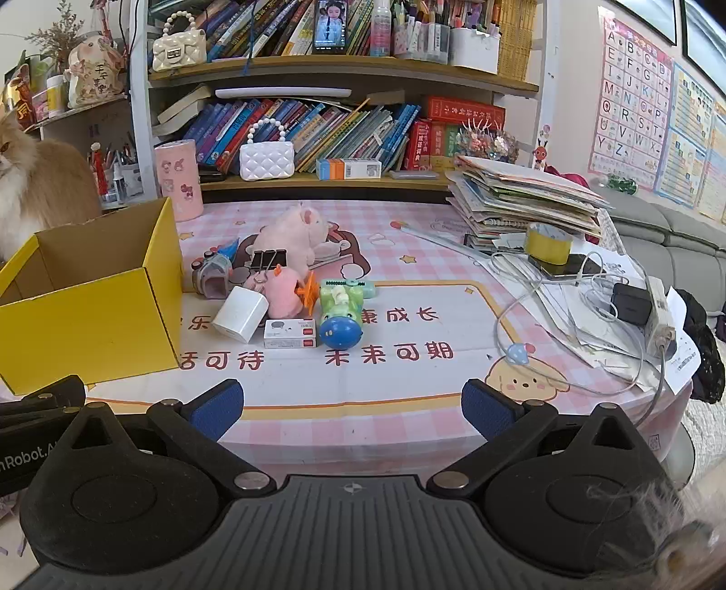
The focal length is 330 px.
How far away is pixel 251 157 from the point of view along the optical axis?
0.688 m

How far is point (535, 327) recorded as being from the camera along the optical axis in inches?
15.29

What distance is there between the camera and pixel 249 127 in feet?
2.242

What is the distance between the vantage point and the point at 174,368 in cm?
31.2

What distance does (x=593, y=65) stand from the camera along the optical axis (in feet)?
2.471

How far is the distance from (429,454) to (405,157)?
28.22 inches

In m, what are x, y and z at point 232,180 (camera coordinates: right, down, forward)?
(-0.278, -0.284, 0.731)

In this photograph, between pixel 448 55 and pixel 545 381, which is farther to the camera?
pixel 448 55

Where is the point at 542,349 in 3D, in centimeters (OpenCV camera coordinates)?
(22.9, 5.7, 35.6)

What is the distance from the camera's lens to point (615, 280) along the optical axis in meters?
0.450

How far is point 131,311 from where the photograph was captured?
25.9 centimetres

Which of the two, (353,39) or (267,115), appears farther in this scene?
(267,115)

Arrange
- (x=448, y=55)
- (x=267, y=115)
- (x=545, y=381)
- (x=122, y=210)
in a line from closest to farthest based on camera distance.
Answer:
1. (x=545, y=381)
2. (x=122, y=210)
3. (x=448, y=55)
4. (x=267, y=115)

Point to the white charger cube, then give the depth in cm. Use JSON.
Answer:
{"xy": [240, 312], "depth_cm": 34.2}

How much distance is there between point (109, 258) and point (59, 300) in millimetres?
237

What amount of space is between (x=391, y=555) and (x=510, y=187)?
59.5 cm

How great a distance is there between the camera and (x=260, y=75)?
0.657m

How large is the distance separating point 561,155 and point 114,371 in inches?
53.46
